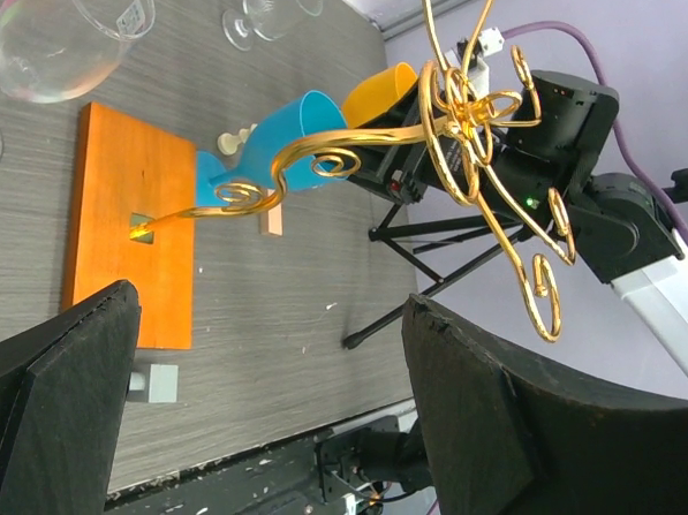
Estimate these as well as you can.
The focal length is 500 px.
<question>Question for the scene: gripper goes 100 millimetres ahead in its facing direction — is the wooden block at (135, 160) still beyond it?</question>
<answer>yes</answer>
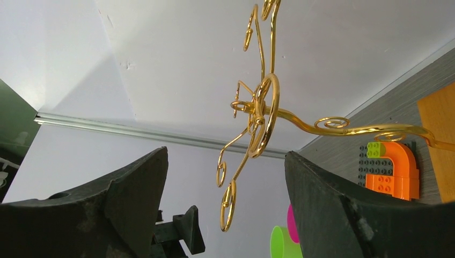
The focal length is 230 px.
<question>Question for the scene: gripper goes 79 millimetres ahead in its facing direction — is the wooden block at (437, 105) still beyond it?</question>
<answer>yes</answer>
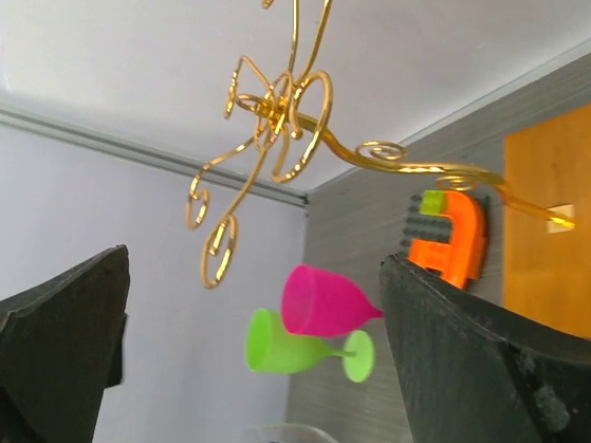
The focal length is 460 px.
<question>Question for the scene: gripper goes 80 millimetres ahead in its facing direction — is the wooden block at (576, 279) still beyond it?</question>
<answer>yes</answer>
